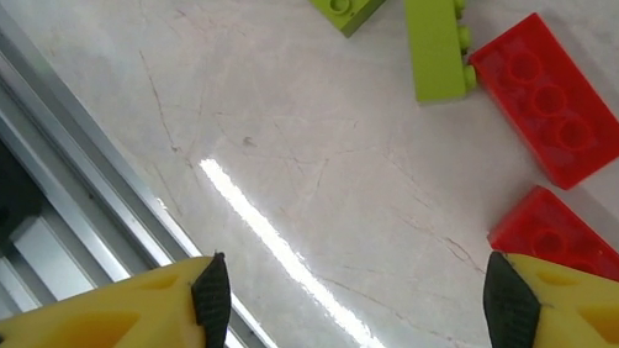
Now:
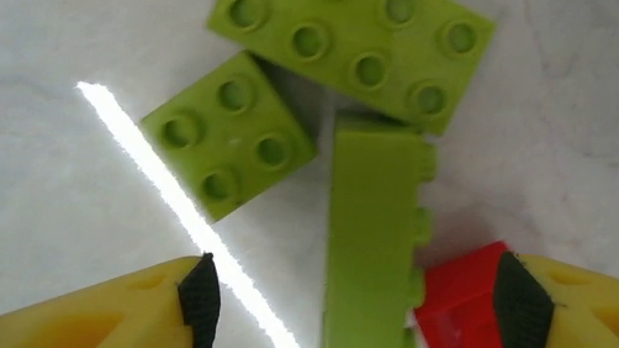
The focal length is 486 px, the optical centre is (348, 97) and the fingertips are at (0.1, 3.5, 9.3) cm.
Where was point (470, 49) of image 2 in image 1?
out of view
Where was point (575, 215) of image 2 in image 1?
[577, 2]
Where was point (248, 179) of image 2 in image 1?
out of view
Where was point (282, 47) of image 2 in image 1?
out of view
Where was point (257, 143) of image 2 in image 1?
out of view
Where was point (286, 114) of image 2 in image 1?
out of view
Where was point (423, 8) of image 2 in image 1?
out of view
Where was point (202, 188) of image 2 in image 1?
[329, 6]
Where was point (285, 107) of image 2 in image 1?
out of view
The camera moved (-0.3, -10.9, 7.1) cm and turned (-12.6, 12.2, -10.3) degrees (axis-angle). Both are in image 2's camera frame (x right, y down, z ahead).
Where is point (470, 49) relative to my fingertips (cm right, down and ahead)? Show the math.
Match in image 1: out of view, so can't triangulate
Estimated depth ≈ 11.5 cm
Right of the camera = (x - centre x) * depth / focal length = (470 - 348) * 11.5 / 486 = 2.9 cm
Down from the camera = (y - centre y) * depth / focal length = (49 - 97) * 11.5 / 486 = -1.1 cm
From the fingertips = (right, down, depth) - fingertips = (2.9, -1.1, 11.5) - (0.1, 3.5, 9.3) = (2.8, -4.6, 2.2) cm
Between the fingers? no
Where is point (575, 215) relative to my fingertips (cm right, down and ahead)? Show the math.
Match in image 1: (577, 2)
Lens distortion: small
With the camera's turn undone = (577, 2) rotated by (12.6, -12.2, 10.3) degrees = (492, -69)
Parallax in y = -69 - 215 = -284 px
Pixels from centre = -69 - 97 = -166 px
Depth = (focal length * move down - pixels from centre * move ahead) / parallax = (486 * (-10.9) - (-166) * 7.1) / (-284) = (-5297.4 - (-1178.6)) / (-284) = -4118.8 / (-284) = 14.5 cm
Right of the camera = (x - centre x) * depth / focal length = (575 - 348) * 14.5 / 486 = 6.8 cm
Down from the camera = (y - centre y) * depth / focal length = (215 - 97) * 14.5 / 486 = 3.5 cm
From the fingertips = (right, down, depth) - fingertips = (6.8, 3.5, 14.5) - (0.1, 3.5, 9.3) = (6.7, 0.0, 5.2) cm
Between the fingers? no
